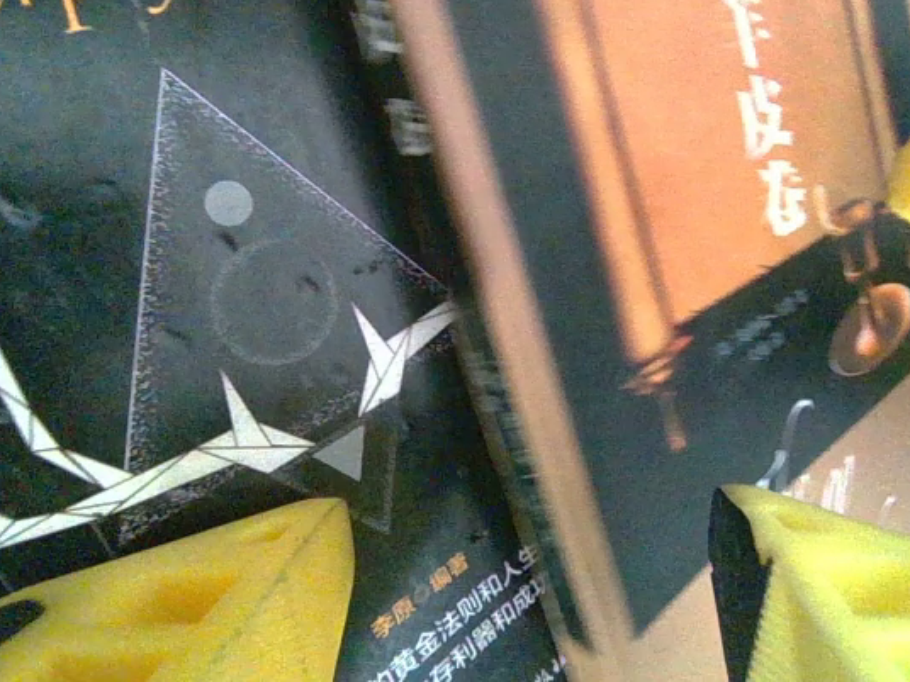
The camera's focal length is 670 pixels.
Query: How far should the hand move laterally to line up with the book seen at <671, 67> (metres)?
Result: For the book seen at <671, 67>: 0.022 m right.
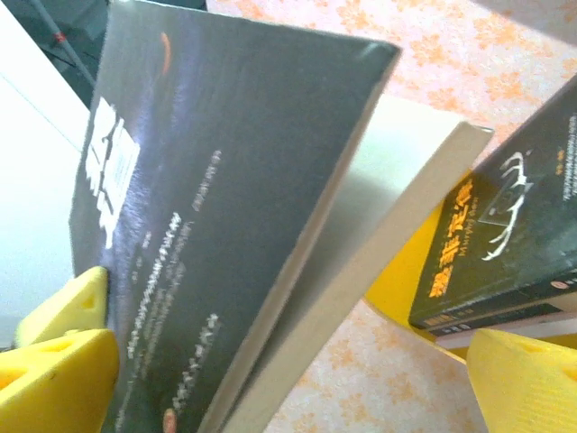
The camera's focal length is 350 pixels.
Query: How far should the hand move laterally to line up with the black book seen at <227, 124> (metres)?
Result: For the black book seen at <227, 124>: 0.014 m left.
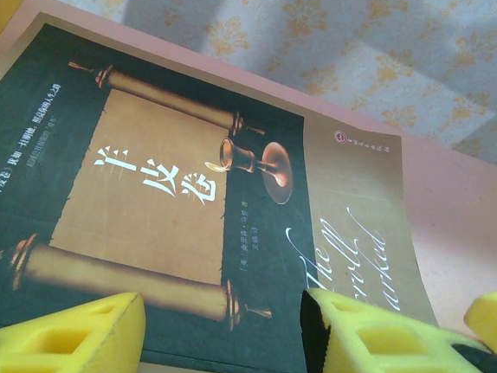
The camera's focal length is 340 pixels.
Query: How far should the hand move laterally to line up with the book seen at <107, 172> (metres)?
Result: For the book seen at <107, 172>: 0.048 m left.
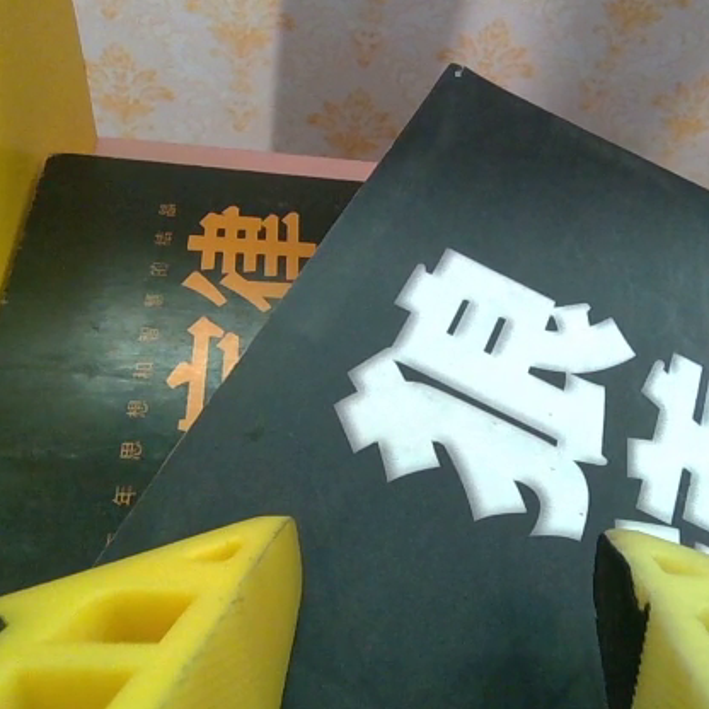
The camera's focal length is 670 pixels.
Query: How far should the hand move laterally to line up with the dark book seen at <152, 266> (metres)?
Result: For the dark book seen at <152, 266>: 0.061 m left.
